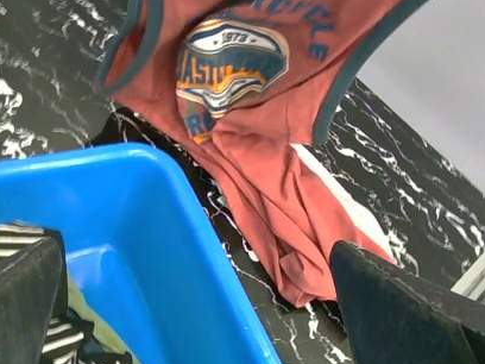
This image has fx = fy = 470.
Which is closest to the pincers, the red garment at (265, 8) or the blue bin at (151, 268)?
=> the blue bin
